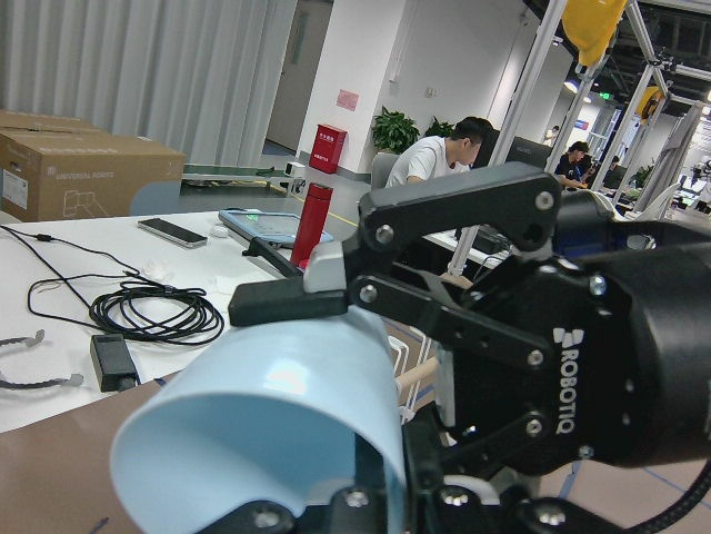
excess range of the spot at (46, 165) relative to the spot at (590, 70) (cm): 80
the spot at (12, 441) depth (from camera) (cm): 51
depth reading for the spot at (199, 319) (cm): 96
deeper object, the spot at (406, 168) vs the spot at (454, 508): spot at (406, 168)
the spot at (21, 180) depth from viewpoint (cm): 256
